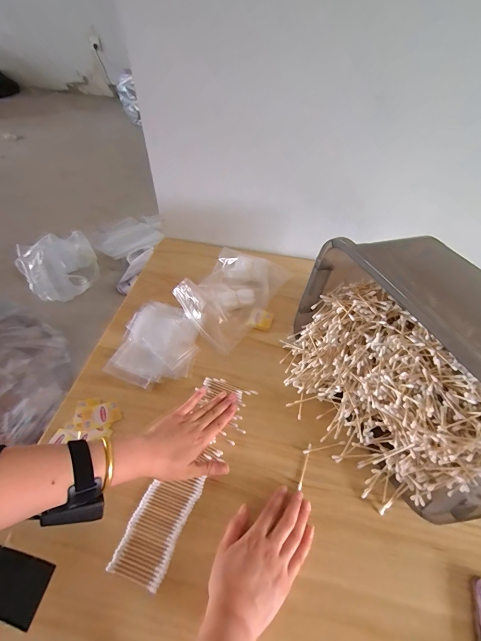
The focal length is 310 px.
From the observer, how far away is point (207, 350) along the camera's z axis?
0.61 metres

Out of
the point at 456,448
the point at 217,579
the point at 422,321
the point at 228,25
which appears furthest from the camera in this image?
the point at 228,25

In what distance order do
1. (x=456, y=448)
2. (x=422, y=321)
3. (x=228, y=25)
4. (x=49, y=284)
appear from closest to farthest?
(x=456, y=448)
(x=422, y=321)
(x=228, y=25)
(x=49, y=284)

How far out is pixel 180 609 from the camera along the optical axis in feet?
1.27

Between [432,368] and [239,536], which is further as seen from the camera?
[432,368]

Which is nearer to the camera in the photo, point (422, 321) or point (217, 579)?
point (217, 579)

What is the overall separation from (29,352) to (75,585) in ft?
2.73

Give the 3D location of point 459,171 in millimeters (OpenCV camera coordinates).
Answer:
(462, -314, 655)

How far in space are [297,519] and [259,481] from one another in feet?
0.24

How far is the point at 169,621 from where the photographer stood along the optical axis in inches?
15.04

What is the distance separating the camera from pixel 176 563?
418 millimetres

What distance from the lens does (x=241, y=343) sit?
0.62m

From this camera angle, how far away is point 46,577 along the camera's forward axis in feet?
1.34

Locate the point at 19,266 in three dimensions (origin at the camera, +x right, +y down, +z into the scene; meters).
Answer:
(-0.992, -0.245, 1.408)

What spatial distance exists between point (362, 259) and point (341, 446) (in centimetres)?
29.4

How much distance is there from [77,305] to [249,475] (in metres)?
1.20

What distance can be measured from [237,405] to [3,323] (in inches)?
38.45

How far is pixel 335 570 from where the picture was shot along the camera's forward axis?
1.349 ft

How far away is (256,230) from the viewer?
30.67 inches

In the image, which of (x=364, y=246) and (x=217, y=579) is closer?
(x=217, y=579)

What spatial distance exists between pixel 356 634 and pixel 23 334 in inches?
46.06

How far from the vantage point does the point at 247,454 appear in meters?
0.50

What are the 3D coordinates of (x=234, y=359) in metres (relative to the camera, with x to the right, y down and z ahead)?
(-0.010, 0.074, 0.601)
